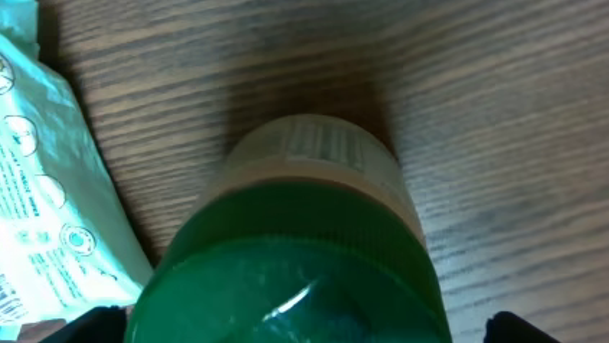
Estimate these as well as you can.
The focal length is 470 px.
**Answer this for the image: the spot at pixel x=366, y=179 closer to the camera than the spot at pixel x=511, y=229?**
yes

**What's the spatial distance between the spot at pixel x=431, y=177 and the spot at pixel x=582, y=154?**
50 mm

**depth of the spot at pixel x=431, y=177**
162 mm

